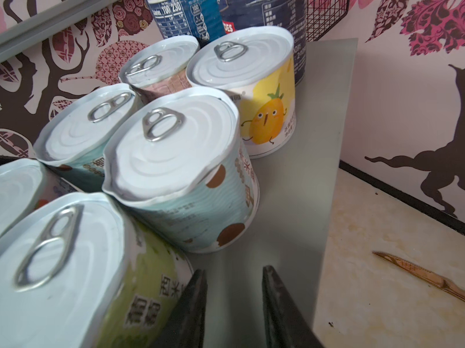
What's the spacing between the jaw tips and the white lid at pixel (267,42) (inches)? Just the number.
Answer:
5.4
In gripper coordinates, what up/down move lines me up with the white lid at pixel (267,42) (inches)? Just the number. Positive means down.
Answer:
-3.8
